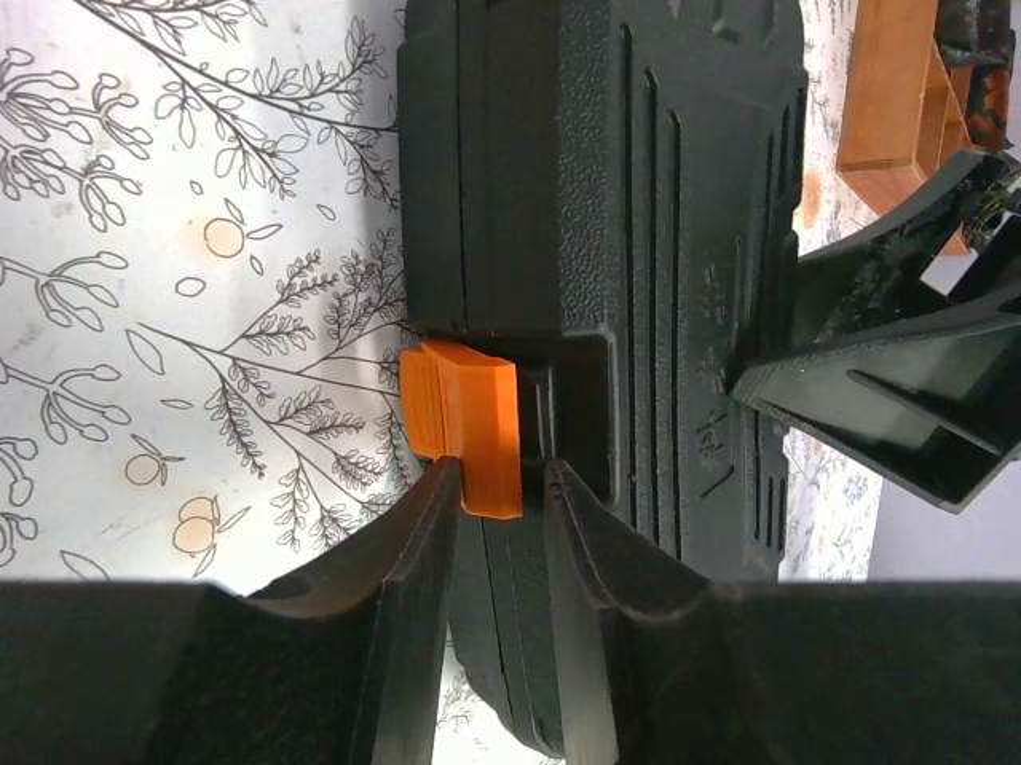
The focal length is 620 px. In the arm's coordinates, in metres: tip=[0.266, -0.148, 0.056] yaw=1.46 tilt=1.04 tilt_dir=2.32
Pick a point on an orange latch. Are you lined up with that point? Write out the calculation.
Orange latch: pixel (458, 391)
Where the gripper would land if lowered vertically: (498, 468)
Offset right in the picture ≈ -0.011 m
Offset up in the picture ≈ 0.020 m
Picture right, in the arm's axes = (cos(yaw), sin(yaw)) = (cos(1.46), sin(1.46)) = (0.111, 0.994)
Picture up, in the arm's axes = (-sin(yaw), cos(yaw)) = (-0.994, 0.111)
Move = offset right × picture right + offset up × picture up = -0.011 × (0.111, 0.994) + 0.020 × (-0.994, 0.111) = (-0.021, -0.009) m
Target = tip + move = (0.266, -0.148) + (-0.021, -0.009) = (0.245, -0.157) m
Length of the move = √((-0.021)² + (-0.009)²) = 0.023 m
Lined up (within 0.02 m)? 0.023 ≥ 0.02, so no
